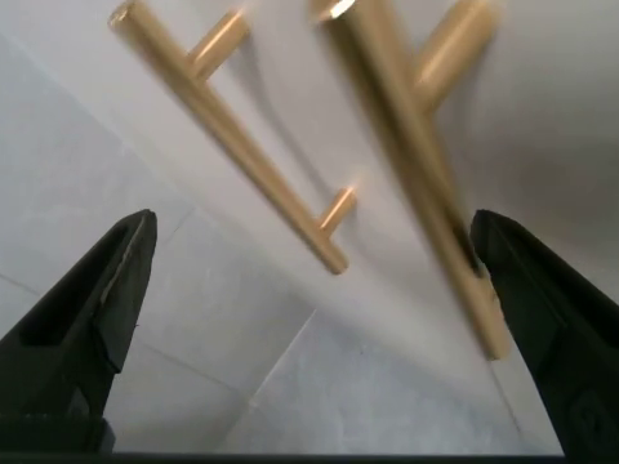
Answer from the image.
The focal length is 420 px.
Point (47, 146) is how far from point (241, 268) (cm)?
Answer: About 35.3 centimeters apart.
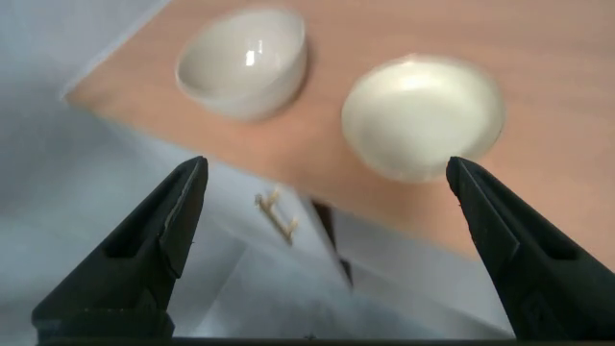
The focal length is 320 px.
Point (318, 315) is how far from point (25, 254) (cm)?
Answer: About 74.6 centimeters apart.
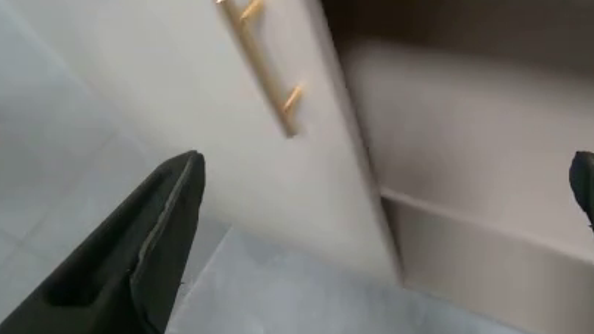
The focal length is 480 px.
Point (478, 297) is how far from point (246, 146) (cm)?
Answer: About 41.9 centimeters apart.
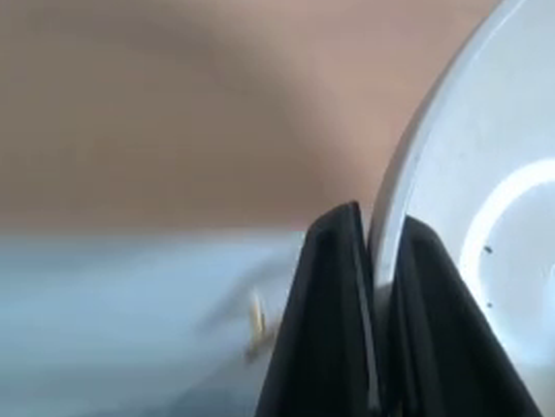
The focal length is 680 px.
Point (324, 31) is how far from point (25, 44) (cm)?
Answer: About 12.9 centimeters apart.
